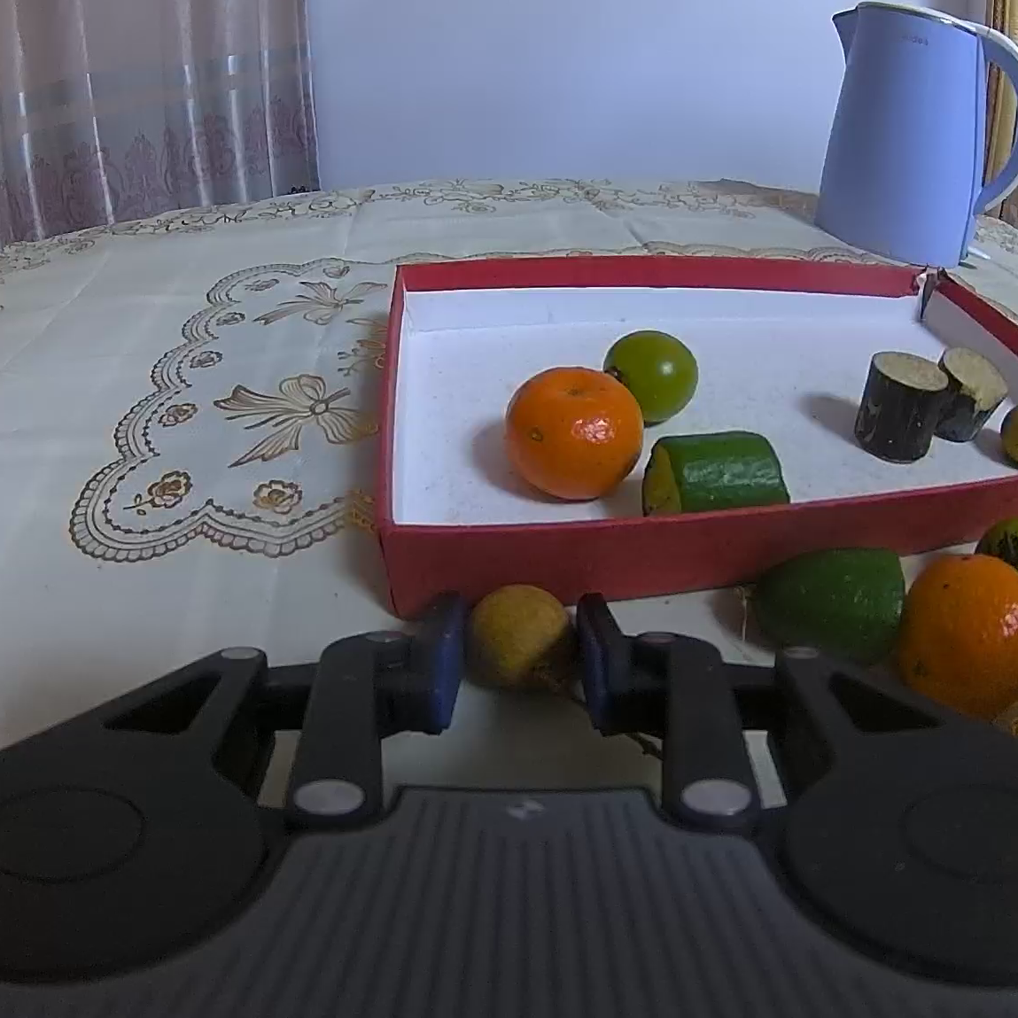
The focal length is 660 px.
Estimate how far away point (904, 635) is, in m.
0.140
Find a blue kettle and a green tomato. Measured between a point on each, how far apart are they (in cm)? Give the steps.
Blue kettle: at (905, 192), depth ≈ 46.5 cm
Green tomato: at (654, 364), depth ≈ 23.6 cm
Gap across the image ≈ 33.4 cm
Depth gap = 46.5 − 23.6 = 22.9 cm
Total distance = √(gap across the image² + depth gap²) = √(33.4² + 22.9²) = 40.5 cm
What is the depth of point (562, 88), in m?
1.061
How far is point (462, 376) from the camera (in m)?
0.280
